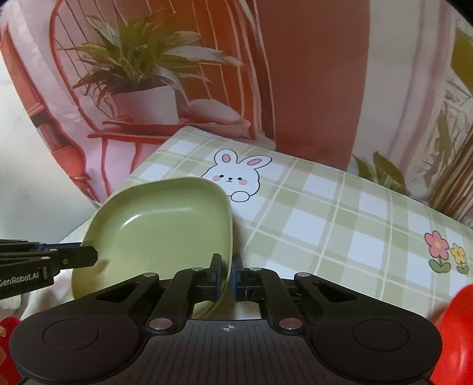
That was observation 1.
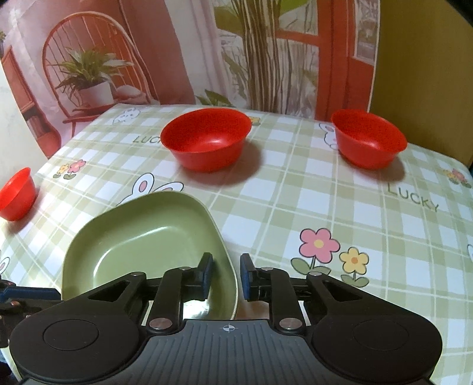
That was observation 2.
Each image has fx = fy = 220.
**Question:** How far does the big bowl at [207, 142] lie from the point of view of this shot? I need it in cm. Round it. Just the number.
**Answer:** 33

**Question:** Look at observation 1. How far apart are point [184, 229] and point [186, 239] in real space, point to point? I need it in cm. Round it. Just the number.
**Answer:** 1

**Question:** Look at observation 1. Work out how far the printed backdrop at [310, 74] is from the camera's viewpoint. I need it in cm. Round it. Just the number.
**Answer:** 20

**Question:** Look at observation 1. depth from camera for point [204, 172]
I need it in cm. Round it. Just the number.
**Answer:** 28

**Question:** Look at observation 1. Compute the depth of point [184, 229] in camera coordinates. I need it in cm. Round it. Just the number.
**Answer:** 20

